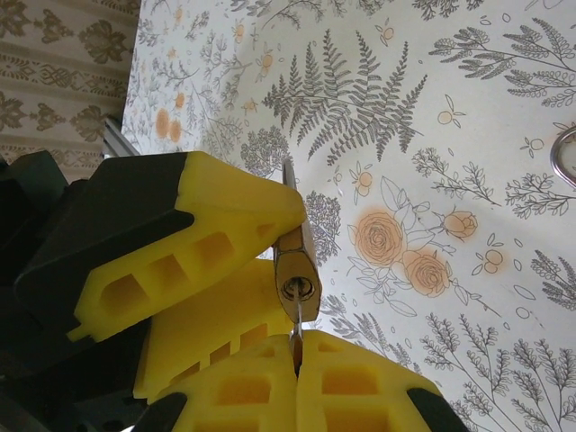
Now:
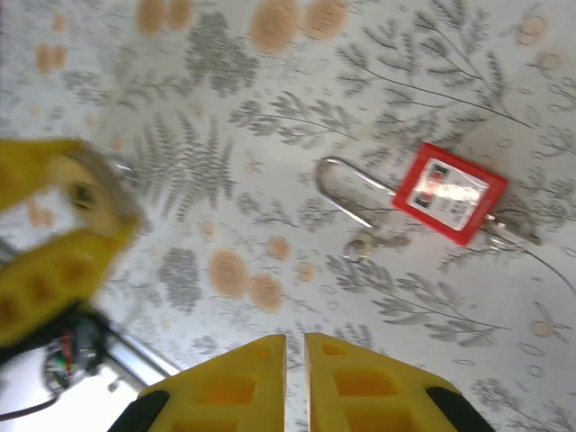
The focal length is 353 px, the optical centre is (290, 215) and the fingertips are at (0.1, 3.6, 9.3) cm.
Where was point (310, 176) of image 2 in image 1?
[541, 144]
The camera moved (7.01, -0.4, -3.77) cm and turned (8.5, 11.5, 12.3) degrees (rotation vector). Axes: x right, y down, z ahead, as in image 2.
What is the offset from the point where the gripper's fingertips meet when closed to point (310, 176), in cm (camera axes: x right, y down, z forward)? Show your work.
Match in image 1: (541, 144)
Lens distortion: small
Without the rotation = (541, 144) rotated by (-8.5, -11.5, -12.3) degrees = (430, 164)
Parallax in x = 430 − 310 = 120 px
Pixels from centre = 430 − 290 = 140 px
Depth = (focal length × move right − pixels from centre × move ahead) ÷ parallax = (353 × 7.01 − 140 × (-3.77)) ÷ 120 = (2474.53 − (-527.8)) ÷ 120 = 3002.33 ÷ 120 = 25.0 cm
Right of the camera = (x − centre x) × depth ÷ focal length = (310 − 290) × 25.0 ÷ 353 = 1.4 cm
Down from the camera = (y − centre y) × depth ÷ focal length = (176 − 215) × 25.0 ÷ 353 = -2.8 cm
From the fingertips = (right, down, depth) − fingertips = (1.4, -2.8, 25.0) − (0.1, 3.6, 9.3) = (1.3, -6.4, 15.7) cm
Would the fingertips close on that exact spot? no
